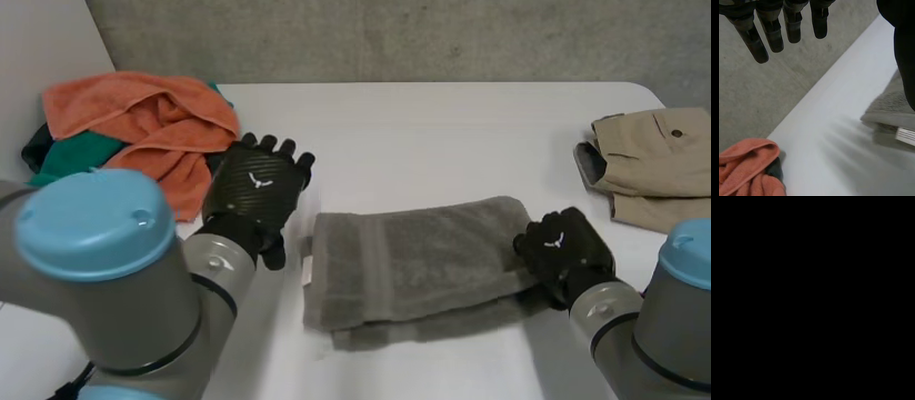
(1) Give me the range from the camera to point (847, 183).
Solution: 22.9 centimeters
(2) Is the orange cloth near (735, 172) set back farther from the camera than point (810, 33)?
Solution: no
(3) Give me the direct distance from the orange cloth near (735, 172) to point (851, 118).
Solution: 27.3 centimeters
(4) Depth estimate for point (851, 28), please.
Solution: 77.3 centimeters
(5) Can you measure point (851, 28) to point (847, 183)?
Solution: 72.6 centimeters
